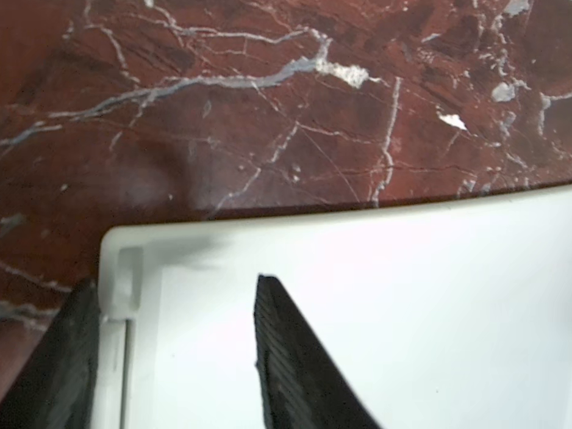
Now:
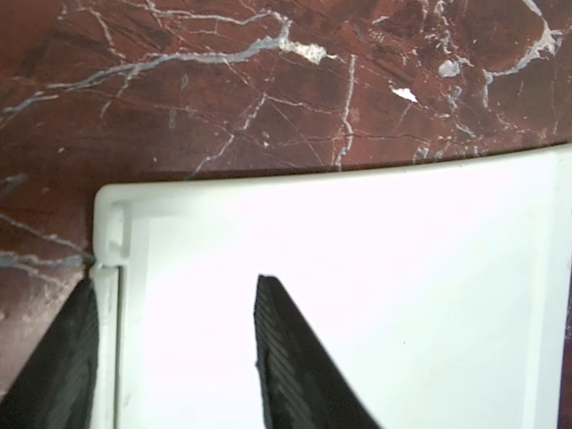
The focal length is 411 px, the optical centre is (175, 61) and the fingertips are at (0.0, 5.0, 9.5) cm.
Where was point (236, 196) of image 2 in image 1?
[261, 237]
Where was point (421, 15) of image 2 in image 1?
[477, 32]
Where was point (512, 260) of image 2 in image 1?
[557, 301]
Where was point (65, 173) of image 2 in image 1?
[68, 213]
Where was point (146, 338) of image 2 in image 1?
[155, 395]
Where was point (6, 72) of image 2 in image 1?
[1, 99]
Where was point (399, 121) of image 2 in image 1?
[444, 151]
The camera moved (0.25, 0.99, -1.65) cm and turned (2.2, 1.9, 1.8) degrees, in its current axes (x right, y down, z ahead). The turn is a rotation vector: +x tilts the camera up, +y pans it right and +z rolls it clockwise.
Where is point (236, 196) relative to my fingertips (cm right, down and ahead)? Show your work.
Match in image 1: (261, 237)
Lens distortion: small
Corrected for the turn = (261, 237) rotated by (-2.2, -1.9, -1.8) degrees = (254, 252)
Disparity in y = 252 - 196 = 56 px
Pixels from centre = 252 - 61 = 191 px
Depth = (focal length * move down - pixels from centre * move ahead) / disparity = (411 * 0.99 - 191 * (-1.65)) / 56 = (406.89 - (-315.15)) / 56 = 722.04 / 56 = 12.9 cm
Right of the camera ≈ 1.9 cm
Down from the camera ≈ 4.0 cm
Offset = (right, down, depth) - fingertips = (1.9, 4.0, 12.9) - (0.0, 5.0, 9.5) = (1.9, -1.0, 3.4) cm
Would closing now pinch that exact spot? no
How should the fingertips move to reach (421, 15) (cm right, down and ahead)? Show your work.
Match in image 1: (477, 32)
Lens distortion: small
Corrected for the turn = (477, 32) rotated by (-2.2, -1.9, -1.8) degrees = (455, 39)
Disparity in x = 455 - 421 = 34 px
Pixels from centre = 455 - 175 = 280 px
Depth = (focal length * move right - pixels from centre * move ahead) / disparity = (411 * 0.25 - 280 * (-1.65)) / 34 = (102.75 - (-462)) / 34 = 564.75 / 34 = 16.6 cm
Right of the camera ≈ 9.9 cm
Down from the camera ≈ -1.7 cm
Offset = (right, down, depth) - fingertips = (9.9, -1.7, 16.6) - (0.0, 5.0, 9.5) = (9.9, -6.7, 7.1) cm
Would closing now pinch that exact spot? no
